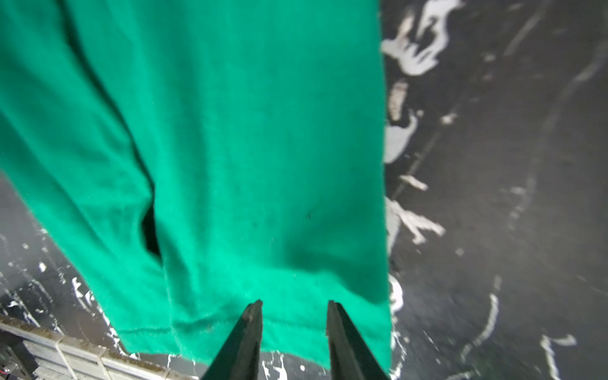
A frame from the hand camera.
<question>Tell me the distance from the viewpoint to the point at (x=322, y=101). Answer in cm. Reply in plain English.</question>
<answer>I'd say 8.4 cm.</answer>
<question>Next, the distance between the point at (x=316, y=98) and the point at (x=131, y=104). Answer in cm. Reply in plain English.</question>
<answer>Straight line: 8.3 cm.</answer>
<question>Who is nearer to the camera, the point at (x=439, y=30) or the point at (x=547, y=341)? Reply in plain English.</question>
<answer>The point at (x=439, y=30) is closer.</answer>
<question>Checking: how far is the point at (x=427, y=175) from my camera right now in cm? Reply in plain English.</question>
<answer>That's 8.7 cm.</answer>
<question>More than 20 cm between the camera and the point at (x=316, y=98)?</question>
<answer>No</answer>
<question>What's the depth of the point at (x=352, y=161) in this frame in cm? Reply in plain English.</question>
<answer>Somewhere near 9.0 cm.</answer>
